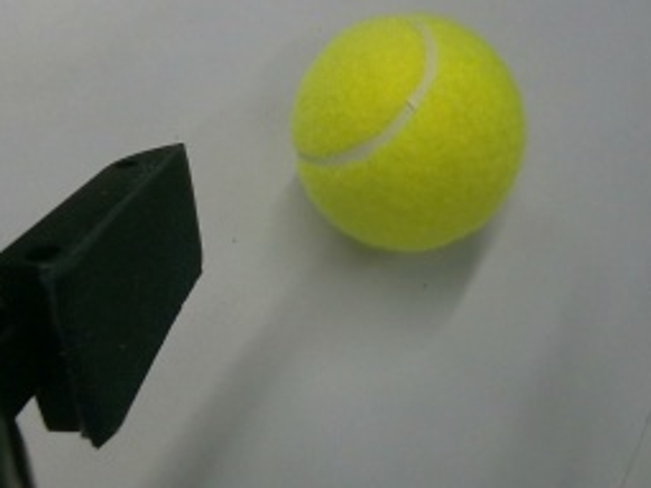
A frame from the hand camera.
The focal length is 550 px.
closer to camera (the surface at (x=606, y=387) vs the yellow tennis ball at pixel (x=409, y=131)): yellow tennis ball at pixel (x=409, y=131)
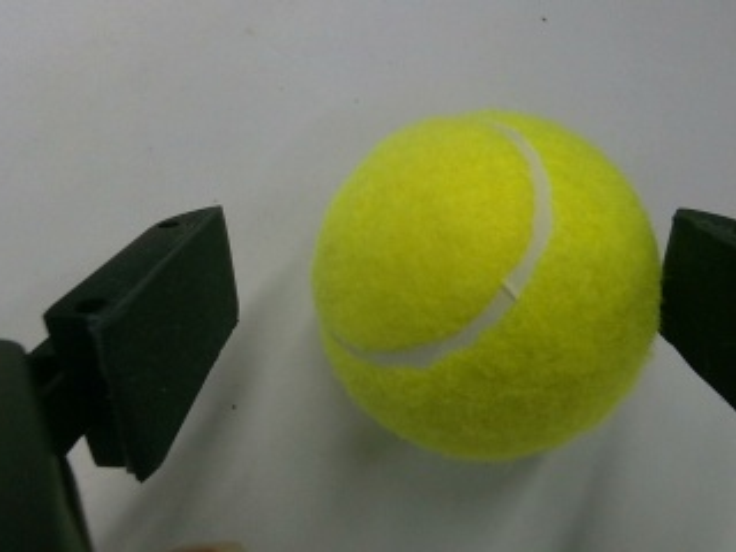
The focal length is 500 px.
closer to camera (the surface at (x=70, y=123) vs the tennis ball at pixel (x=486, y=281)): tennis ball at pixel (x=486, y=281)
